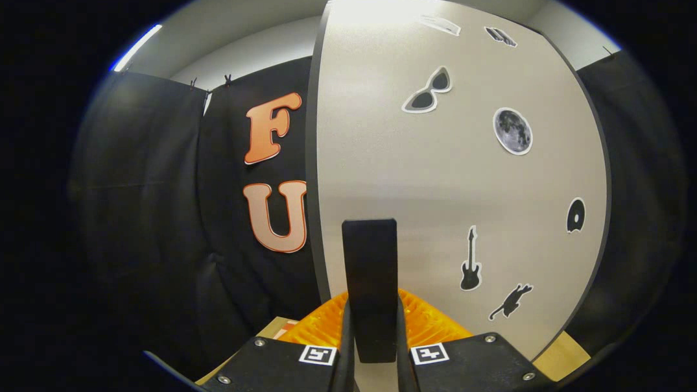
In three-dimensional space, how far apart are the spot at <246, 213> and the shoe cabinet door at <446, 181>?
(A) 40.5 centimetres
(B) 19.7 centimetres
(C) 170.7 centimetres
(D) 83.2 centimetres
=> D
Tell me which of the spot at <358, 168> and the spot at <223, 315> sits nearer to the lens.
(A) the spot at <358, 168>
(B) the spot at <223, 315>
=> A
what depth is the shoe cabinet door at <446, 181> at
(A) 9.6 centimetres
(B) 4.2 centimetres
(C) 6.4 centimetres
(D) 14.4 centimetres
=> D
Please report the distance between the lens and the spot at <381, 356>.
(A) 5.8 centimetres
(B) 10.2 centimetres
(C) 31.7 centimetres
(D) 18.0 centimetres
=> B
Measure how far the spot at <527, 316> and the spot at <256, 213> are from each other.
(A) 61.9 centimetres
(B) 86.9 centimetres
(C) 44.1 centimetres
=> B
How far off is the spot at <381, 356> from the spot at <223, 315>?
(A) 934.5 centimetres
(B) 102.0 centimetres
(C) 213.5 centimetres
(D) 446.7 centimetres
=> B
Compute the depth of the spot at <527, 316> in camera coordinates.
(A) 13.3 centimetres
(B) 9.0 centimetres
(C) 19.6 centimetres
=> A
